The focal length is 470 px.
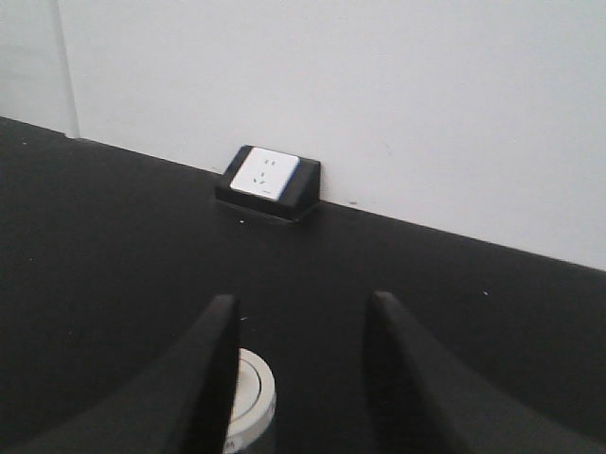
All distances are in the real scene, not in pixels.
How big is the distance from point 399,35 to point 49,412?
55.9cm

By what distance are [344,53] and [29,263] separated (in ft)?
1.61

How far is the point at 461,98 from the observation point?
595 mm

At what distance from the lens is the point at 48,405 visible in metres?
0.40

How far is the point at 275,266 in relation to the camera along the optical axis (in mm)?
589

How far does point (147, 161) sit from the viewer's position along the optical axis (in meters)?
0.89

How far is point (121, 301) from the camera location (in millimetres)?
520

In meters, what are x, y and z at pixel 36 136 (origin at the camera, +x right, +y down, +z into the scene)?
(-0.552, -0.154, 0.978)

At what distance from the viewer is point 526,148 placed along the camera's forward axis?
22.93 inches

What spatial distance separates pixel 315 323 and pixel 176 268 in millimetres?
196

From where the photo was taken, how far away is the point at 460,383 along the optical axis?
0.08 meters

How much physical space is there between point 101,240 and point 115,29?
41.5 centimetres

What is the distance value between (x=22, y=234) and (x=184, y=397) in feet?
2.20

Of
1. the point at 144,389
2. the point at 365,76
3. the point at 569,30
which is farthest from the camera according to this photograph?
the point at 365,76

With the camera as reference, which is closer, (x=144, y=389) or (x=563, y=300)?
(x=144, y=389)

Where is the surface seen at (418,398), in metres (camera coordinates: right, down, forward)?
(0.019, 0.031, 0.077)

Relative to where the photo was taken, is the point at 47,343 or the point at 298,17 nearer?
the point at 47,343

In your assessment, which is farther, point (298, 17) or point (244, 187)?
point (244, 187)

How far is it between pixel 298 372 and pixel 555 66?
1.445ft

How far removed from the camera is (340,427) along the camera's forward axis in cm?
38.6

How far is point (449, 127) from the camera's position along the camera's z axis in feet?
2.02

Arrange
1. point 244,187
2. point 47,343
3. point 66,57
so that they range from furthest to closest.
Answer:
point 66,57
point 244,187
point 47,343

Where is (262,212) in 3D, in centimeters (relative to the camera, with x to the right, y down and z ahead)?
(-5.9, 0.3, 71.1)
